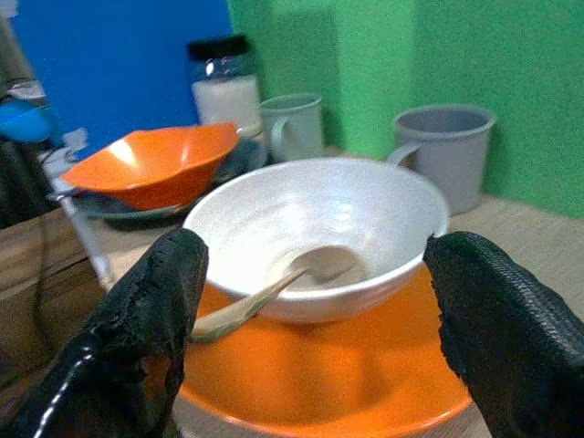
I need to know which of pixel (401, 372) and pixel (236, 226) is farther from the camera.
pixel (236, 226)
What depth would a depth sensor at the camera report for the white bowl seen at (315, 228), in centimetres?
27.8 cm
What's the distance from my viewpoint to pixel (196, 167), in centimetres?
34.1 cm
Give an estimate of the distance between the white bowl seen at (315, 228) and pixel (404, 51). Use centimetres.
21.9 cm
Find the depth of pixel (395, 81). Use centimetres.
39.1 cm
